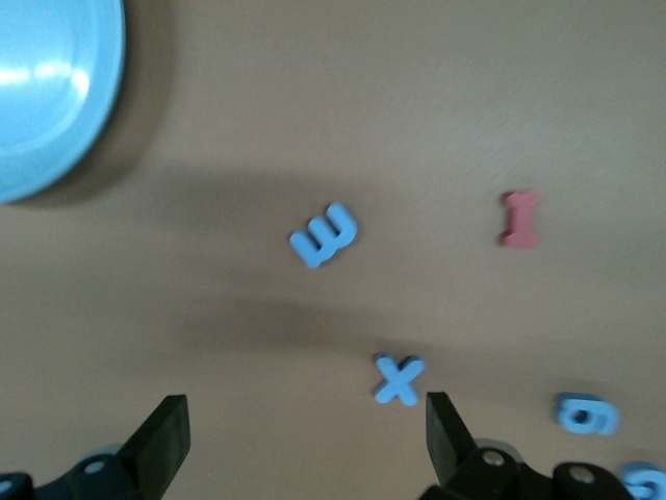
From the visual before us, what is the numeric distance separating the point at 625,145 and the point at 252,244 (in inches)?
8.69

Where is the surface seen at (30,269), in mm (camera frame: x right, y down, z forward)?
(-198, 11, 259)

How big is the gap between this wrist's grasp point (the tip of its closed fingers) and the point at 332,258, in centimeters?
9.9

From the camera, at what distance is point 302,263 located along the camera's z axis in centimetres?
24.7

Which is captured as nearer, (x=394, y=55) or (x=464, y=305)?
(x=394, y=55)

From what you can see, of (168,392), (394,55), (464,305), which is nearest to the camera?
(394,55)

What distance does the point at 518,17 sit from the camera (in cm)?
21.2

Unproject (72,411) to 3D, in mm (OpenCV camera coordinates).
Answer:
(-184, 112, 279)

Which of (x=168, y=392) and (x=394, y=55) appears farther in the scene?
(x=168, y=392)

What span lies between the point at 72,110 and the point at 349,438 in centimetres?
26.3

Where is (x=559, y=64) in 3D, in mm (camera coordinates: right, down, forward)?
(121, -101, 216)

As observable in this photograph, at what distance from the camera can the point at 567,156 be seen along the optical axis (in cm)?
22.5

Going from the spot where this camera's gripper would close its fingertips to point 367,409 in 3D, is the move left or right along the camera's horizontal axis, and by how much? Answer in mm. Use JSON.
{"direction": "right", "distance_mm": 32}

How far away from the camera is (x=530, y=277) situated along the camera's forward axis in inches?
9.47

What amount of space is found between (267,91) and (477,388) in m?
0.222

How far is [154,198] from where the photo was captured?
0.802 feet

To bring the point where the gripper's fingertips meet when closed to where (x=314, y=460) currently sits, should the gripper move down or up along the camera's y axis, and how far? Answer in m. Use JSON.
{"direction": "down", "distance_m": 0.084}

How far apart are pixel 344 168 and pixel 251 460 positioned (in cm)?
20.9

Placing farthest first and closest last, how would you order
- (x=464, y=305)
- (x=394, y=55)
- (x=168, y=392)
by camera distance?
(x=168, y=392), (x=464, y=305), (x=394, y=55)

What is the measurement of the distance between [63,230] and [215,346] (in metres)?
0.120

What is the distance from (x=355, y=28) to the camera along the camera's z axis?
218 millimetres

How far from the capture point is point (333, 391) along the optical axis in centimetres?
26.4

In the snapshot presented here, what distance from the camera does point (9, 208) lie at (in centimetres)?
25.2

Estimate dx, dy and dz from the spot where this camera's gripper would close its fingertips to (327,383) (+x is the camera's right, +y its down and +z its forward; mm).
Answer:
(6, 27, 99)

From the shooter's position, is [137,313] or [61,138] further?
[137,313]

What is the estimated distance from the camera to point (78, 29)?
22.0 centimetres

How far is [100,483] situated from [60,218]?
208 millimetres
